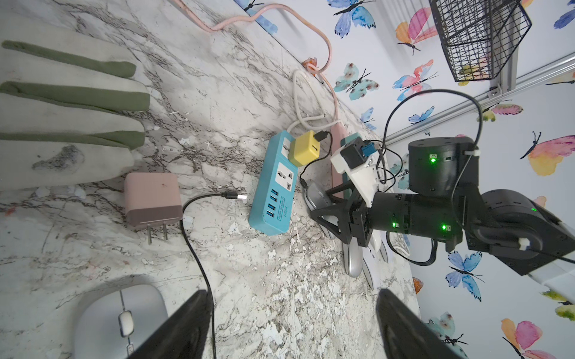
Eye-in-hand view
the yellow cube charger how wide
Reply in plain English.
53 mm
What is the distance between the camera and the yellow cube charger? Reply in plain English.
Estimated at 302 mm.
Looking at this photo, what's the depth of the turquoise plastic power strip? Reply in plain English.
I'd estimate 285 mm.
